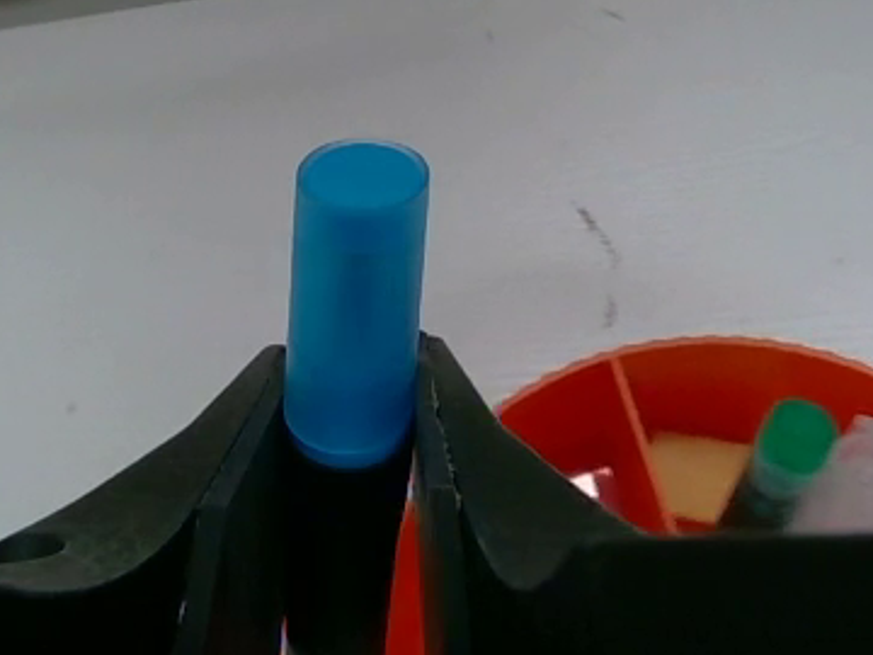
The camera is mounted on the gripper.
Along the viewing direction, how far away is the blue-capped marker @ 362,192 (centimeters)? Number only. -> 10.6
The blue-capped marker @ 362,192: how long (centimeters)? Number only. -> 3.9
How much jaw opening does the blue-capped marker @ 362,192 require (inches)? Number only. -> 0.6
